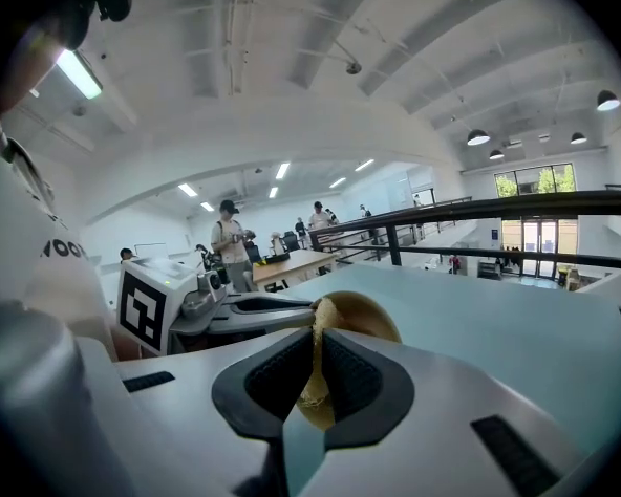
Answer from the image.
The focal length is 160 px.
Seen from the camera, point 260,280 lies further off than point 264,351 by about 1195 mm.
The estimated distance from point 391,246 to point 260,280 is 1039 mm.
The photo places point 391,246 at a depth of 1014 mm.
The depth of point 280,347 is 77 mm.
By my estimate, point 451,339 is 249 mm from the camera.
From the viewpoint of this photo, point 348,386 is 73 mm away.
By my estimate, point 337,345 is 84 mm from the camera.
